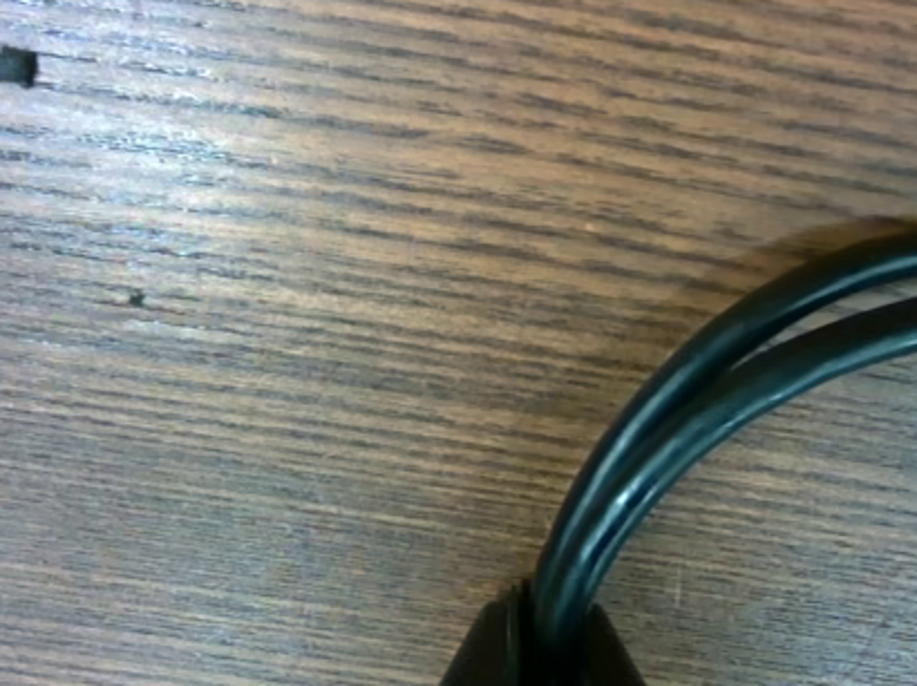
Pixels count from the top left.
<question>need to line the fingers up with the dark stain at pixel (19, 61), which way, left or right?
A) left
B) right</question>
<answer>A</answer>
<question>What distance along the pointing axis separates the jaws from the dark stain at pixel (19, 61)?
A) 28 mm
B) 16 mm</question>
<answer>B</answer>
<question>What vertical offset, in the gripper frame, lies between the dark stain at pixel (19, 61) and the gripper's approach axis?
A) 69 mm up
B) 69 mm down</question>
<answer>A</answer>
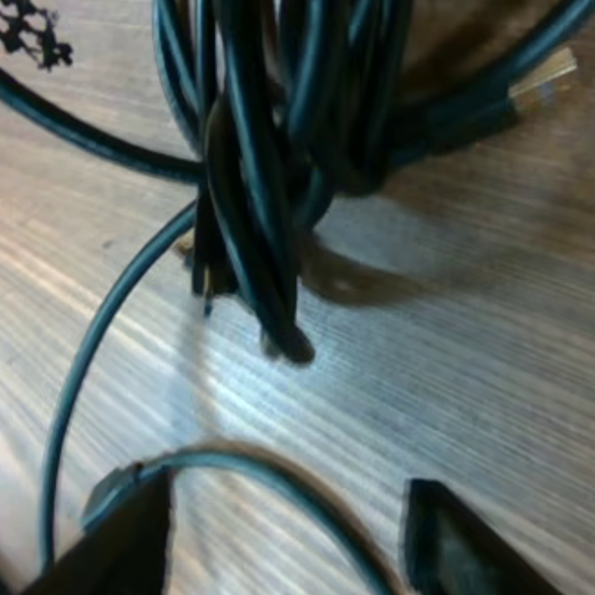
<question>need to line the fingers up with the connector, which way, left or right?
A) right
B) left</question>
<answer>A</answer>
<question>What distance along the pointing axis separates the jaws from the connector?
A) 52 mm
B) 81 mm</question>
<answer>A</answer>
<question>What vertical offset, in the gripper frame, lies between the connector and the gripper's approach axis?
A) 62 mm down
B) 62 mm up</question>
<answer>B</answer>
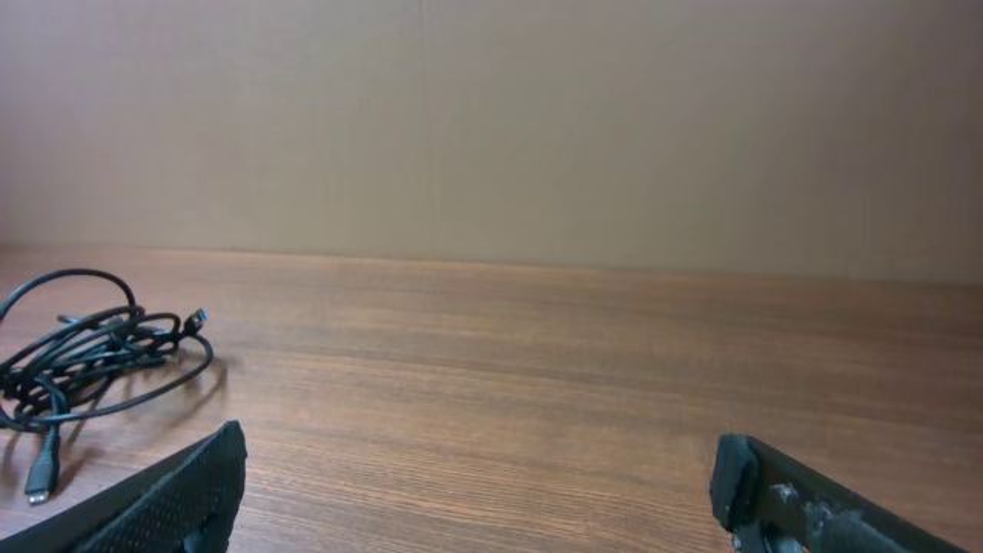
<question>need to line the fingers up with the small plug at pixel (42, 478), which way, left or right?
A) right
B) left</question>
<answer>B</answer>
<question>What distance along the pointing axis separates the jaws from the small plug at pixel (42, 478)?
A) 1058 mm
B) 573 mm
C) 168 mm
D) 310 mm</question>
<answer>C</answer>
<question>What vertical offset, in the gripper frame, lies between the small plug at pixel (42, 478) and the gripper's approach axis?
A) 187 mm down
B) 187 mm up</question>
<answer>A</answer>
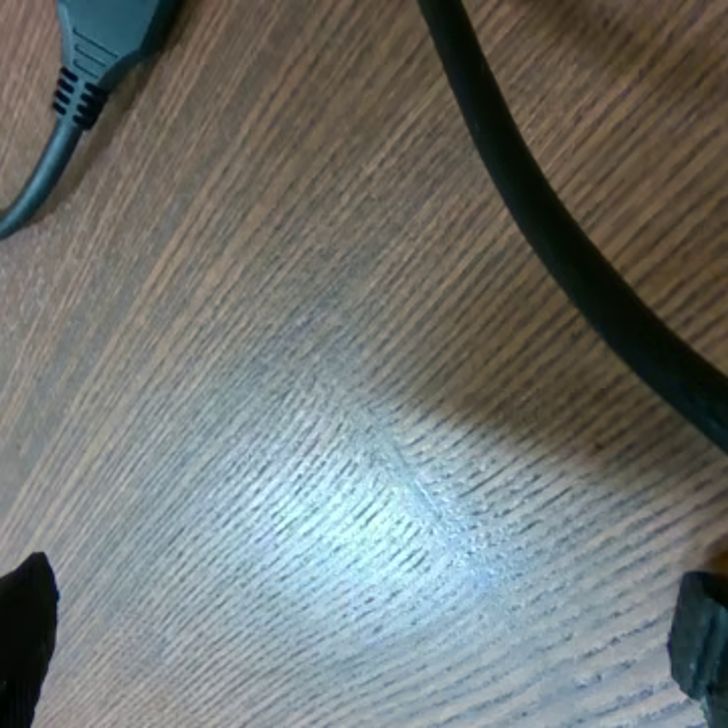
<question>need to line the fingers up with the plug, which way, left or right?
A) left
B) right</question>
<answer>A</answer>
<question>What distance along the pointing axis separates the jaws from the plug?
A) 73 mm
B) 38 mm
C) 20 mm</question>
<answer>A</answer>
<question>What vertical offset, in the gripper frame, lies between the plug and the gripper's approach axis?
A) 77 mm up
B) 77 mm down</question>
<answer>A</answer>
